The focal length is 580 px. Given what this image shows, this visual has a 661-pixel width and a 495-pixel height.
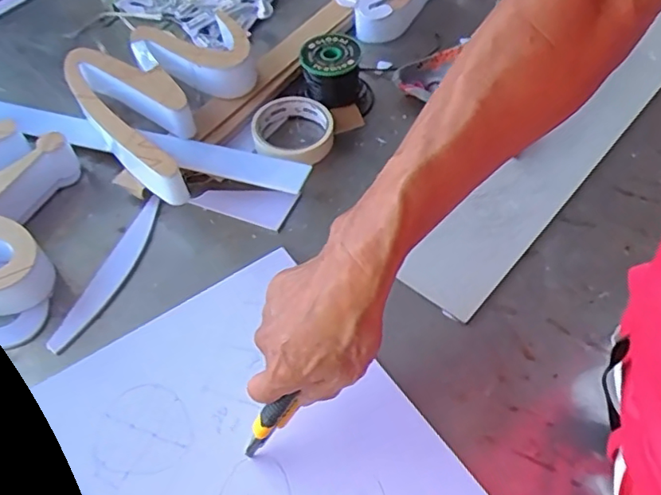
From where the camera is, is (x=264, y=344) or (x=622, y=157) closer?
(x=264, y=344)

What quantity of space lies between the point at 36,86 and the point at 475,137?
648mm

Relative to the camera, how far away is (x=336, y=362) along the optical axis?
1.174ft

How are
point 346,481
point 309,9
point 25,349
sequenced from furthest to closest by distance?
1. point 309,9
2. point 25,349
3. point 346,481

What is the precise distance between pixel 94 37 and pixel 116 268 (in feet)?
1.389

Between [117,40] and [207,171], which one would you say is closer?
[207,171]

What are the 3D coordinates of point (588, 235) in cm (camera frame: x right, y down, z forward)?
(25.1, -1.2, 55.8)

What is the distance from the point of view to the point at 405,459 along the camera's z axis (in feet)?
1.448

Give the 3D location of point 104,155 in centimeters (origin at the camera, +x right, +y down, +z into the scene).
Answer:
(-25.2, -10.3, 64.3)

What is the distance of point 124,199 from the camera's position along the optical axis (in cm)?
62.0

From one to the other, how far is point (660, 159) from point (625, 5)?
352mm

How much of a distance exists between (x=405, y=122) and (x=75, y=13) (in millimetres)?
515

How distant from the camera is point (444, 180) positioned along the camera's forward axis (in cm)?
34.2

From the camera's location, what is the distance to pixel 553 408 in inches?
18.17

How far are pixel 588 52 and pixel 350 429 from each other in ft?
1.033

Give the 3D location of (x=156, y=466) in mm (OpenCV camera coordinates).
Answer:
(-135, 170, 446)

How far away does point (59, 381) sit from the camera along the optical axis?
0.486 m

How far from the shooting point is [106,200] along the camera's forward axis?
24.50 inches

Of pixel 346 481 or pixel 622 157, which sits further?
pixel 622 157

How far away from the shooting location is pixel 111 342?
512 mm

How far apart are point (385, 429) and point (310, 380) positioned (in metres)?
0.120

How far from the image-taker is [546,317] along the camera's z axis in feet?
1.665

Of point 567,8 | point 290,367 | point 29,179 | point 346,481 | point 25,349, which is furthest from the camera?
point 29,179
